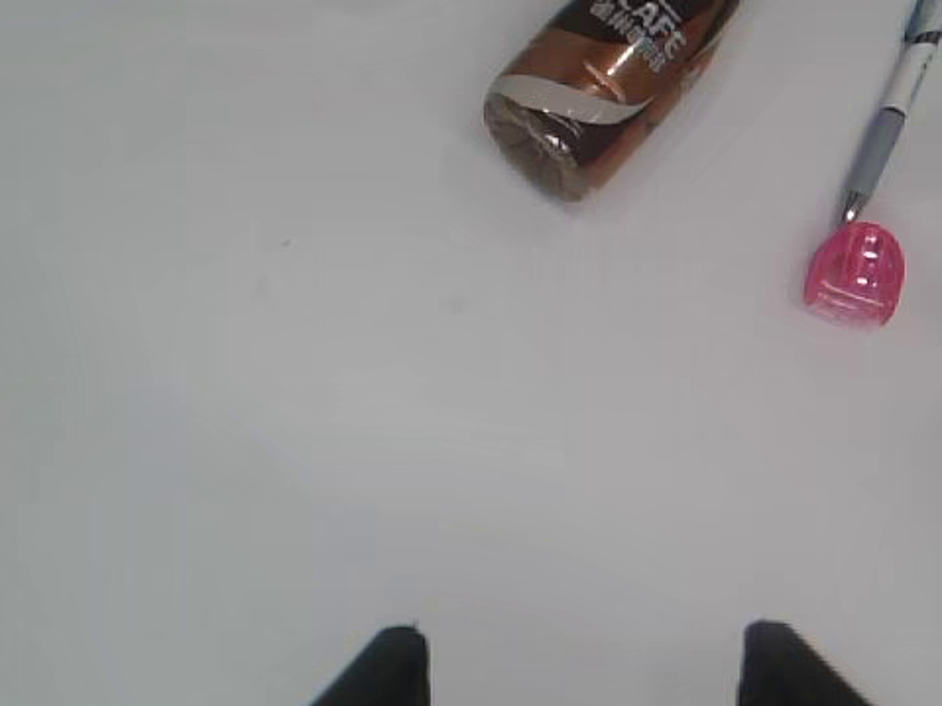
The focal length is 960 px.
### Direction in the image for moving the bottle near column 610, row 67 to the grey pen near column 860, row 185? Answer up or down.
Down

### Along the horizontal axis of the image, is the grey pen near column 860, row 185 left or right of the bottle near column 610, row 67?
Right

